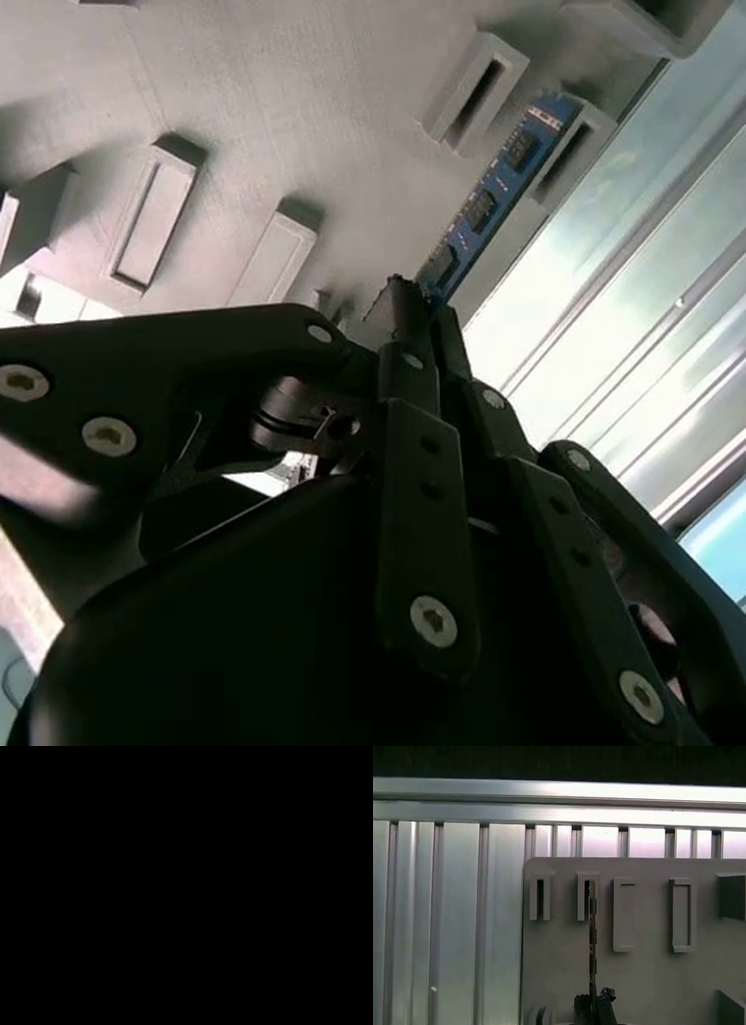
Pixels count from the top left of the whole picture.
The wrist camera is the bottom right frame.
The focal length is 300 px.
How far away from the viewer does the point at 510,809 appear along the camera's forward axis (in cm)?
25.7

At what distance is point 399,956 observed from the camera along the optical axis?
0.861 feet

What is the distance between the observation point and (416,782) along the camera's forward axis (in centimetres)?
26.1

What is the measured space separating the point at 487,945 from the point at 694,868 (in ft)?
0.61

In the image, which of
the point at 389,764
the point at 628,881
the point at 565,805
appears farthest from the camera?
the point at 389,764

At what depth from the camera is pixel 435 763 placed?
111.4 cm

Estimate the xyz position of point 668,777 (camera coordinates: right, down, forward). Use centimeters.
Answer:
(39.5, -39.3, 106.3)

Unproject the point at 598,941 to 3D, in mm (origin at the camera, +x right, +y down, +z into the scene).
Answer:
(32, 46, 247)

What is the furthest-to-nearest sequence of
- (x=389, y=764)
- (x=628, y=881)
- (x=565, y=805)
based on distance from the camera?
(x=389, y=764) > (x=565, y=805) > (x=628, y=881)

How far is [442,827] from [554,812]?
10.0 centimetres

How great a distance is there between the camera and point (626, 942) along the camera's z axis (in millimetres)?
237

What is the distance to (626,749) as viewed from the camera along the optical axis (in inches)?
42.15

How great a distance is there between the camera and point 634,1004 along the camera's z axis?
24.6 cm

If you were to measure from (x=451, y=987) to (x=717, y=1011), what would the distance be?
0.738ft

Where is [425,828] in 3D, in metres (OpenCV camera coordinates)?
(-0.116, -0.050, 0.261)

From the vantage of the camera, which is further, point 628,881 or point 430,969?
point 430,969

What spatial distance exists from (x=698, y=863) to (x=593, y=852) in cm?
8.8

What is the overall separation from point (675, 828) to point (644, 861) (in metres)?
0.04

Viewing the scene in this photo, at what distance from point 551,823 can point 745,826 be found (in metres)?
0.17

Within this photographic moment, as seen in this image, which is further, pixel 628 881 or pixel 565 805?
pixel 565 805

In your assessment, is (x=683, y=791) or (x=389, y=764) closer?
(x=683, y=791)

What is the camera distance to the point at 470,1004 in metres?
0.26

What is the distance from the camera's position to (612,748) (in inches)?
42.28
